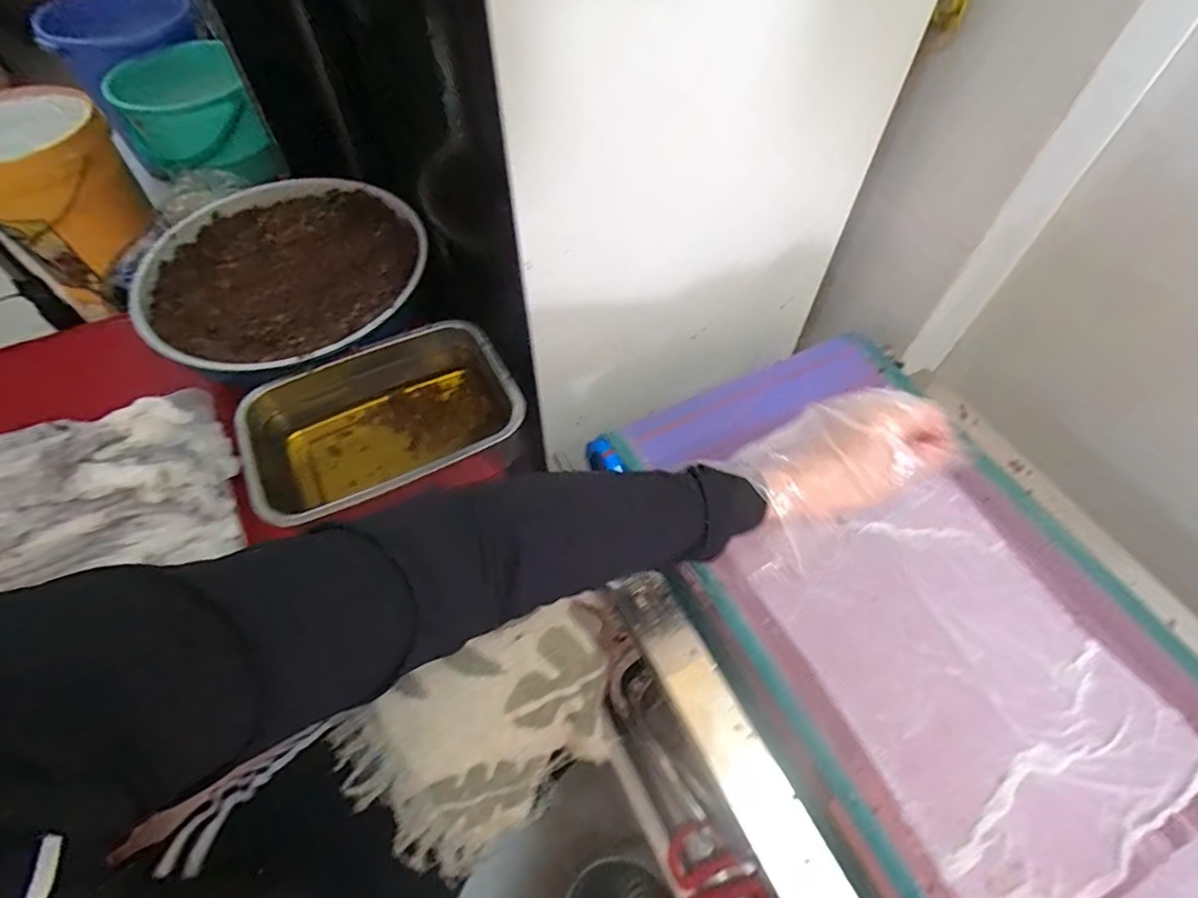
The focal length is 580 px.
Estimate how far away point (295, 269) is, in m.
0.539
